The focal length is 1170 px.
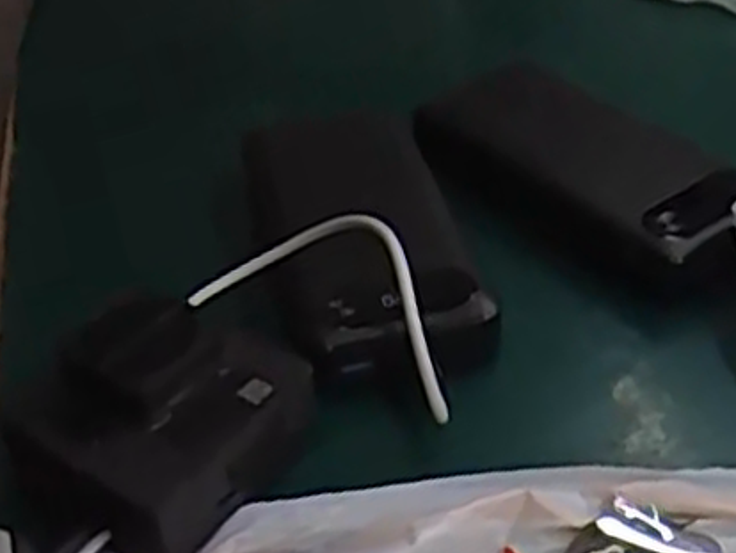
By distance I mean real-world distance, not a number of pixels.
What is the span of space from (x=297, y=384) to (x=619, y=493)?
0.353 feet

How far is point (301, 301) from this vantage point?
0.41m

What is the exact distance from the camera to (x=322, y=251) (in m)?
0.41

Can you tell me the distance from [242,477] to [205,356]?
41 millimetres

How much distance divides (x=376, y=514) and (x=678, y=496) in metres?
0.09

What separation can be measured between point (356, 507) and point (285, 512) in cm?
2.3

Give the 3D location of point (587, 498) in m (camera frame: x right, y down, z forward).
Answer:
(0.068, 0.069, 0.365)

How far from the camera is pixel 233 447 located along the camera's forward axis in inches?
14.08

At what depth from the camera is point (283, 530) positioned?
368 mm

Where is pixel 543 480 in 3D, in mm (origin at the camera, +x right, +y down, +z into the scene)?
(55, 64, 370)

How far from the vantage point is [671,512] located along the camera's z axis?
14.25 inches

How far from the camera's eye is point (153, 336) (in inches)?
14.40

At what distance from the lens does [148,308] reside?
0.38 meters

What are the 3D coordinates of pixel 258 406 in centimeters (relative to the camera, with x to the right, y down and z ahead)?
(-3.4, 4.1, 36.8)

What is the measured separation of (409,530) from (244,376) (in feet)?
0.25

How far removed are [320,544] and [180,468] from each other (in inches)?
1.92

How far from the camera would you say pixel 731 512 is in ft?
1.18

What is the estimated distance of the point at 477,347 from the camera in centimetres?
41.5
